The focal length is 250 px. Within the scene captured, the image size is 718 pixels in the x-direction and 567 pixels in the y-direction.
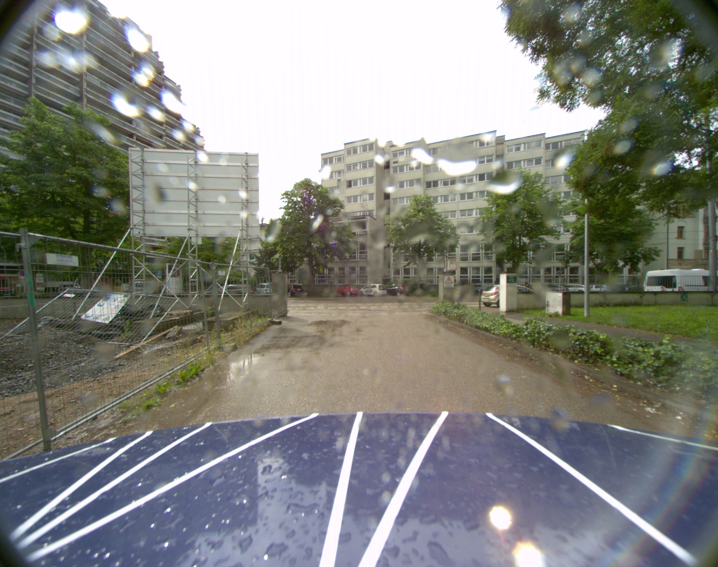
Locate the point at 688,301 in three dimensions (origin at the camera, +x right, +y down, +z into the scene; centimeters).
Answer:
(1609, 76, 1237)

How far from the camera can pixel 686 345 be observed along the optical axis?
549cm

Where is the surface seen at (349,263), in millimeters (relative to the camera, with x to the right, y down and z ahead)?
(-1797, -3550, 39762)

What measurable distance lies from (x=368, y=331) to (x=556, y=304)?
7417 millimetres

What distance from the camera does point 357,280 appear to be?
39.4m

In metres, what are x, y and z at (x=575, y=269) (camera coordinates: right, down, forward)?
(36.27, -2.76, 42.51)

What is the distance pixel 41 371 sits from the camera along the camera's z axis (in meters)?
4.40

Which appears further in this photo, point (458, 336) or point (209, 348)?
point (458, 336)

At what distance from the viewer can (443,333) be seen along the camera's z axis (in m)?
7.51

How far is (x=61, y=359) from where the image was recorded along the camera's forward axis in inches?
192

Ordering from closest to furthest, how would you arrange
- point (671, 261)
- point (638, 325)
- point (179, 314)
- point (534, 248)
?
point (638, 325) → point (179, 314) → point (534, 248) → point (671, 261)

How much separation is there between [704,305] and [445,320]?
1440cm

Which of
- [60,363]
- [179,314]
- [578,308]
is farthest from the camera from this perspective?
[578,308]

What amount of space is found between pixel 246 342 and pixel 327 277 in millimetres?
34944

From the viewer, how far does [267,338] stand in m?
7.59

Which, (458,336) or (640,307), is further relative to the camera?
(640,307)

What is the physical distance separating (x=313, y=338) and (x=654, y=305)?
1642cm

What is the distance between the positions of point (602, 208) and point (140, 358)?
36.4ft

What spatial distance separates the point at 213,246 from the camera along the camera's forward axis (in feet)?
100

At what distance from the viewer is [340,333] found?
815cm

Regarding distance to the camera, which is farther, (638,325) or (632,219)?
(638,325)

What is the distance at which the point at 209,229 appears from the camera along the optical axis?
1028 centimetres

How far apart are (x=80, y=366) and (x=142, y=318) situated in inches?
123
